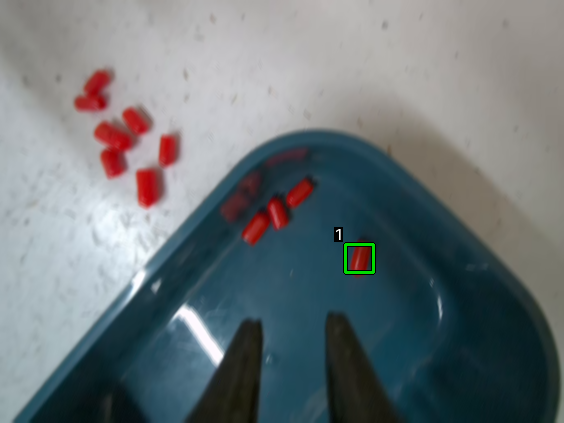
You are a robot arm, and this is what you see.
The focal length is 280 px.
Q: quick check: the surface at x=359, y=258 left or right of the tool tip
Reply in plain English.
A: To bring the tool in line with the surface at x=359, y=258, nudge it right.
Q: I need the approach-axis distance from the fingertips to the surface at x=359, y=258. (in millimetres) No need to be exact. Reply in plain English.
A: Along the tool axis, the surface at x=359, y=258 sits beyond the tool tip by 73 millimetres.
